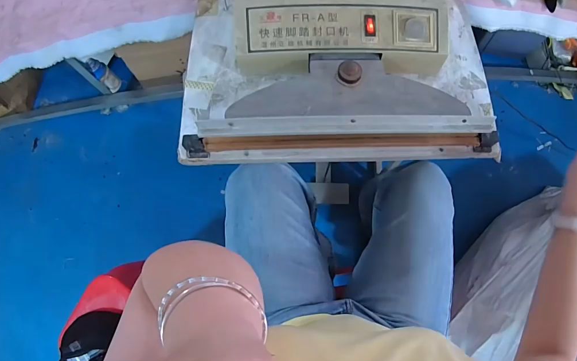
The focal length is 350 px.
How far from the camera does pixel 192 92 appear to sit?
518 millimetres

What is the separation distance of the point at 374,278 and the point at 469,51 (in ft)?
1.38

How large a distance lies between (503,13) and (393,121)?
429 millimetres

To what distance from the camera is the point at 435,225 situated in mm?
584

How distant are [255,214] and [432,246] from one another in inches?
12.37

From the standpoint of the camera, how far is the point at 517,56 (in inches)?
47.53

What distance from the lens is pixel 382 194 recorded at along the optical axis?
0.70 metres

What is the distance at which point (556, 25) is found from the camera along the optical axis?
0.54 m

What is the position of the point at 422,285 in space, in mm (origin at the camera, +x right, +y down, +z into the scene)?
(224, 177, 542)

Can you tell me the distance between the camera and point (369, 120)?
421 millimetres

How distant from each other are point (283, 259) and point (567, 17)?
768mm

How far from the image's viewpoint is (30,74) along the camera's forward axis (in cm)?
116.2

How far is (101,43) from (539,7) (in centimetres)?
91.6

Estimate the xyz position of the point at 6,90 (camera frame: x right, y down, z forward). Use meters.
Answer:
(-1.129, -0.347, 1.042)

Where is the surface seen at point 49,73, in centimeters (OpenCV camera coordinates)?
(-104.8, -45.6, 123.4)

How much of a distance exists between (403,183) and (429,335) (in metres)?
0.40

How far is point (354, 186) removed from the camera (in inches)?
43.81

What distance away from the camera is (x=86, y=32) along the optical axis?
23.01 inches
